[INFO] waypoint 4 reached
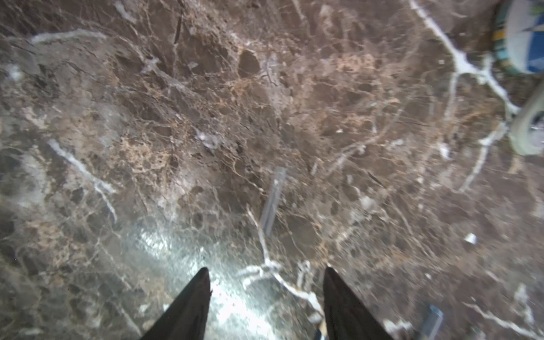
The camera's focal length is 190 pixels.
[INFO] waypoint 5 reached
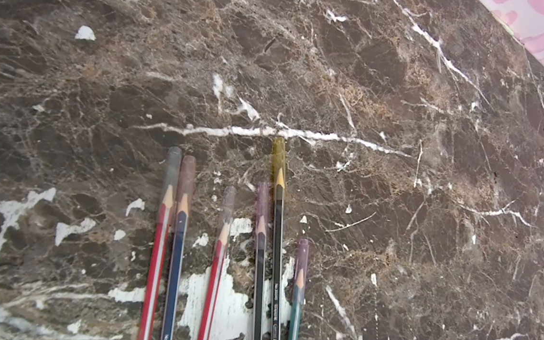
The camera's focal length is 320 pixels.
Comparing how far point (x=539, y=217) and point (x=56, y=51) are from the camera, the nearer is point (x=56, y=51).
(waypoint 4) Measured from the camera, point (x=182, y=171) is 0.13 meters away.
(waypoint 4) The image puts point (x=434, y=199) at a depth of 0.16 meters.
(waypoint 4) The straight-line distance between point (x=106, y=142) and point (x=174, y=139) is 0.04 meters.
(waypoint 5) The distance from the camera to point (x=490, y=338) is 0.38 meters.
